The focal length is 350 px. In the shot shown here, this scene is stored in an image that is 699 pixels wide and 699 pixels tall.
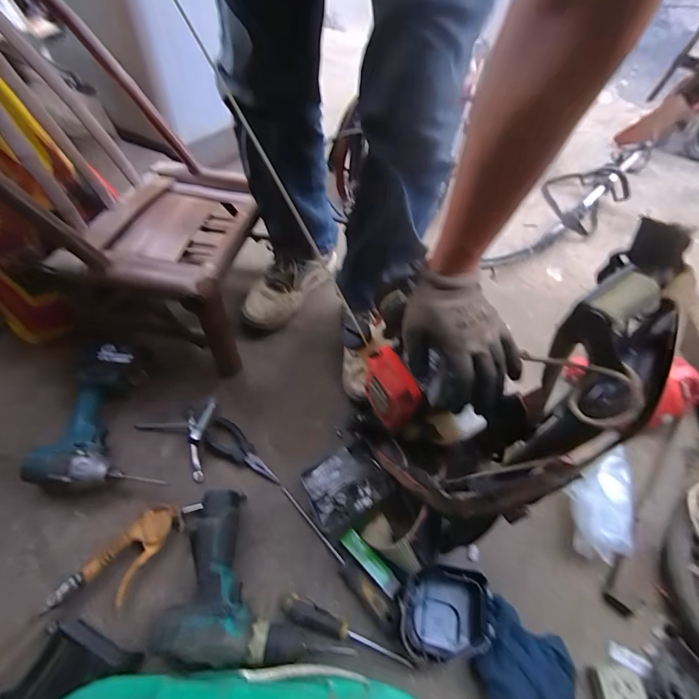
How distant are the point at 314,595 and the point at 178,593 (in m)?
0.19

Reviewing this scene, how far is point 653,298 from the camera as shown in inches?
10.10

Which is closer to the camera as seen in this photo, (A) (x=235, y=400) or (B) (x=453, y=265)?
(B) (x=453, y=265)

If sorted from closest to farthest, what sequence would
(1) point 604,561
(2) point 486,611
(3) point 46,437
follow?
(2) point 486,611, (1) point 604,561, (3) point 46,437

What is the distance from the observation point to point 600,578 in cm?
54.0

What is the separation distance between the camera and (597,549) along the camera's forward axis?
53.8 cm

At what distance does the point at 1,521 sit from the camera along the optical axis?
551mm

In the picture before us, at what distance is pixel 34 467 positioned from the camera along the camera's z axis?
1.776ft

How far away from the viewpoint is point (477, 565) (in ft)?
1.75

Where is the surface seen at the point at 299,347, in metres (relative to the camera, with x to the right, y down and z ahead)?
(-0.107, -0.005, 0.756)

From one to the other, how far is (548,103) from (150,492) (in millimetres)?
679

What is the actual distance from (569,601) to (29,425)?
0.94 meters

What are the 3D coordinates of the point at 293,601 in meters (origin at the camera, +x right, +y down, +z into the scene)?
(-0.077, 0.347, 0.488)

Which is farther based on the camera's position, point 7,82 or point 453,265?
point 7,82

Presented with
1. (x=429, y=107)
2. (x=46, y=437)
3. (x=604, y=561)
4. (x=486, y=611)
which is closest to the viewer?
(x=429, y=107)

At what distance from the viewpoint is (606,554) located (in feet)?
1.76

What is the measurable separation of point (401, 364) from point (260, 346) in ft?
1.22

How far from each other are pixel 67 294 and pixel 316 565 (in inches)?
24.67

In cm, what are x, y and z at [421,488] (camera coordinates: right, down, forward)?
(9.1, 17.5, 44.6)

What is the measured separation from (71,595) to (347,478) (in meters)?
0.40

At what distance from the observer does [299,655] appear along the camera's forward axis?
448mm

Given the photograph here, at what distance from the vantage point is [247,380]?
704mm

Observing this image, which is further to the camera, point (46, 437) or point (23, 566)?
point (46, 437)
